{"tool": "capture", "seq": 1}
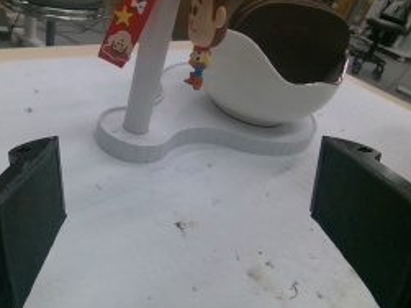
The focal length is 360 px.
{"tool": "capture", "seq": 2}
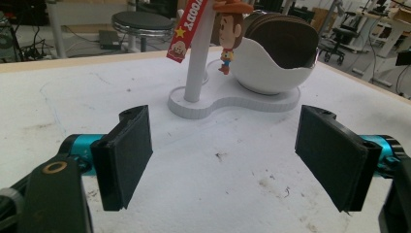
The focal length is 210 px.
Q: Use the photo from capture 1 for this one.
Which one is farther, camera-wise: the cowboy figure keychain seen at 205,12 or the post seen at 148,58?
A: the post
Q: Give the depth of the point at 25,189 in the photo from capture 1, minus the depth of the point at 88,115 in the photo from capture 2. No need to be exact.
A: -16 centimetres
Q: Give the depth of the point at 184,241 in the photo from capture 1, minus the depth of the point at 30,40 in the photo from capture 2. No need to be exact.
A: -145 centimetres
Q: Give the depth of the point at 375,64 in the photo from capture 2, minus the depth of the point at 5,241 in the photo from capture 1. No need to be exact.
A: 239 centimetres
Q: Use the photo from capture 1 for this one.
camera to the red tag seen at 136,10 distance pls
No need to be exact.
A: about 19 centimetres
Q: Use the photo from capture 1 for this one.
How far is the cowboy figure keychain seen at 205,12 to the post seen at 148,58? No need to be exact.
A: about 5 centimetres
